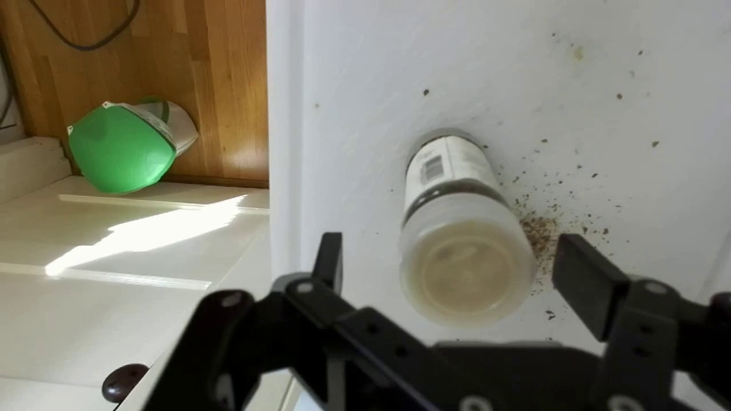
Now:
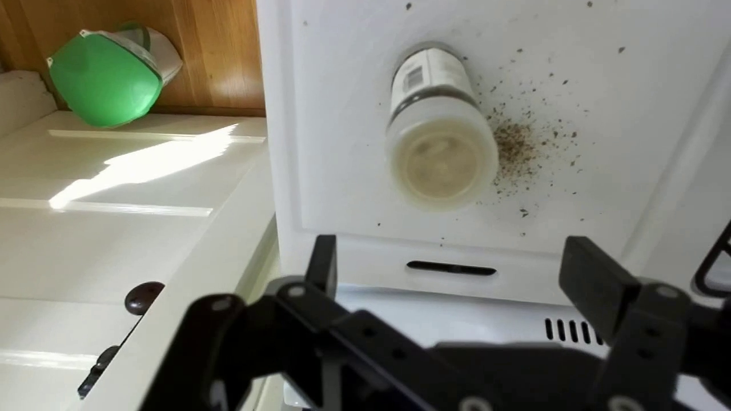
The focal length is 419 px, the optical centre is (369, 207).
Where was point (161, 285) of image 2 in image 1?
[145, 368]
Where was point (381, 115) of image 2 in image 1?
[393, 202]
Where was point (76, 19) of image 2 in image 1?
[102, 91]
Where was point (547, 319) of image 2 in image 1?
out of view
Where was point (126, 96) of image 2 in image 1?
[139, 165]
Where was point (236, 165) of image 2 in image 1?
[240, 237]
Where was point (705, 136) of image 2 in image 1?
out of view
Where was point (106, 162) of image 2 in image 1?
[110, 229]
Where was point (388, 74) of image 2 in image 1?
[403, 160]
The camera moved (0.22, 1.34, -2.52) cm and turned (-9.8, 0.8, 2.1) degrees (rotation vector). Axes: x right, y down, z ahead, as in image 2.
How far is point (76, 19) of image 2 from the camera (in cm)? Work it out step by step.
Match in image 1: (102, 91)
Lens distortion: small
With the camera's turn undone = (102, 91) rotated by (9.8, -0.8, -2.1) degrees = (70, 19)
Disparity in x = 70 - 76 = -6 px, too small to triangulate
Depth by eye ≈ 126.0 cm
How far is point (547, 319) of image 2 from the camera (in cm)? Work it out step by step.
Match in image 1: out of view, so can't triangulate
Depth by eye ≈ 37.7 cm
